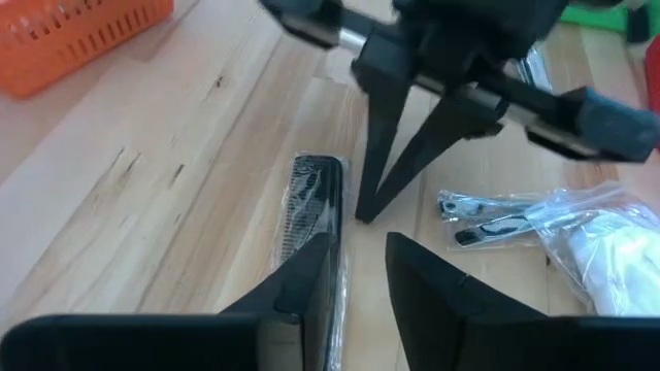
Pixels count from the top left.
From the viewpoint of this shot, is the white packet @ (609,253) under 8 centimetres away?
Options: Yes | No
No
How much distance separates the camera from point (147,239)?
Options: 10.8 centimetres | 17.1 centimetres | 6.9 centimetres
17.1 centimetres
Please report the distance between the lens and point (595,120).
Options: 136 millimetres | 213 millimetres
136 millimetres
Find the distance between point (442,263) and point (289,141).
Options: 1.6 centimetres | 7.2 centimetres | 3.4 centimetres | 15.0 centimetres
15.0 centimetres
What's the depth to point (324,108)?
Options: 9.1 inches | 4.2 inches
9.1 inches
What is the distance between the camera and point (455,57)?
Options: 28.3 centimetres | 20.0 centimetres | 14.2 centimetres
14.2 centimetres
